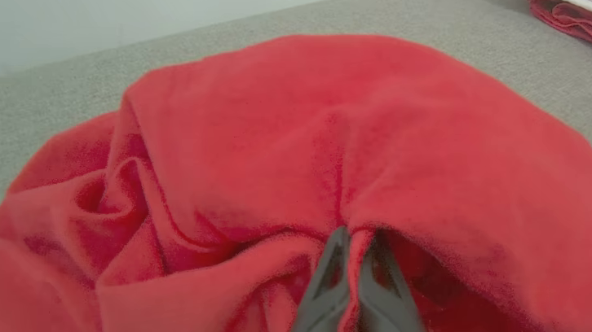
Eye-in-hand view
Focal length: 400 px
Of the spot at pixel [124, 29] and the spot at pixel [490, 51], which is a longer way from the camera?
Answer:
The spot at pixel [124, 29].
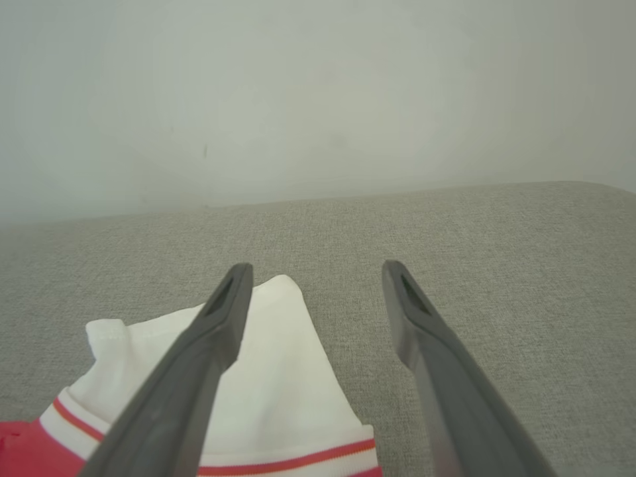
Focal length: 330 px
Of the spot at pixel [570, 266] and the spot at pixel [475, 24], which is a longer way from the camera?
Answer:
The spot at pixel [475, 24].
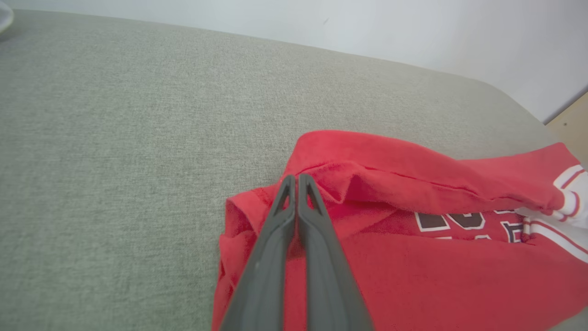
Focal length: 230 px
Of the spot at pixel [132, 14] and the spot at pixel [97, 145], which is a longer way from the camera?
Answer:
The spot at pixel [132, 14].
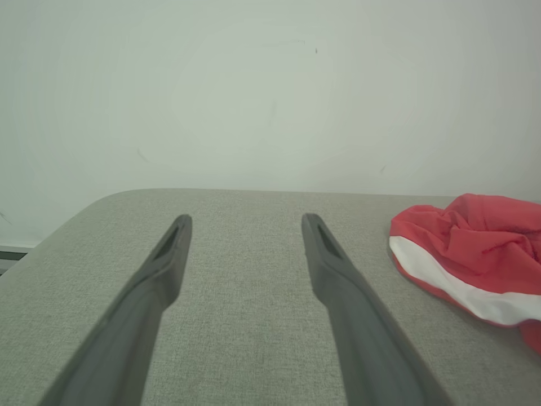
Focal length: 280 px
Of the spot at pixel [85, 131] and the spot at pixel [287, 360], which is a longer way from the camera?
Answer:
The spot at pixel [85, 131].
